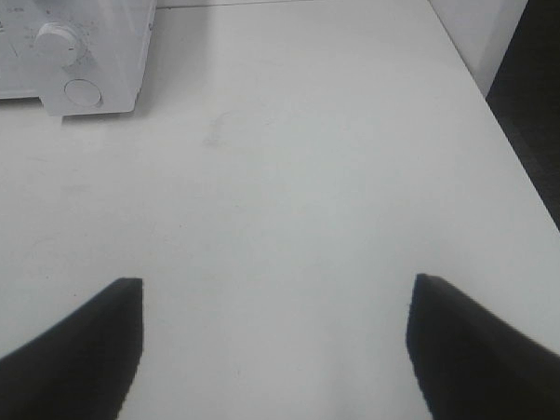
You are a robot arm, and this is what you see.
closer to viewer the point at (161,1) vs the point at (273,83):
the point at (273,83)
the point at (91,232) depth value:
43 cm
the point at (222,210) range from camera:
44 cm
the point at (286,213) distance from the point at (273,83):
20 cm
the point at (286,213) distance from lens:
44 cm
